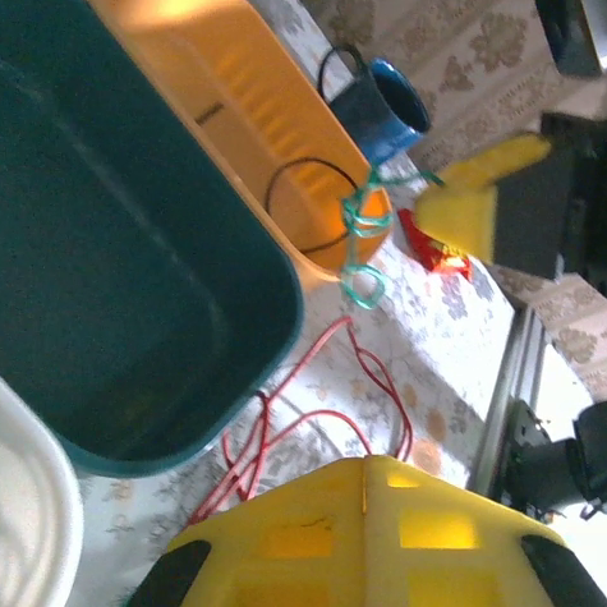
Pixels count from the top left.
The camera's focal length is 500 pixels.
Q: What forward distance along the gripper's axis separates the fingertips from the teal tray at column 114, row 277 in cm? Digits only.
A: 18.2
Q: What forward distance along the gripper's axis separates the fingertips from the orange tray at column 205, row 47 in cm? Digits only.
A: 38.4
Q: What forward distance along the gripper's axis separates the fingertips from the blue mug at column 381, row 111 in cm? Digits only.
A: 41.4
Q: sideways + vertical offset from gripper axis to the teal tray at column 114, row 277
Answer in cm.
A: left: 13.6, down: 3.6
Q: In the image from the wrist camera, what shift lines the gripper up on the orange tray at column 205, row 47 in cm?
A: left: 12.7, up: 8.2
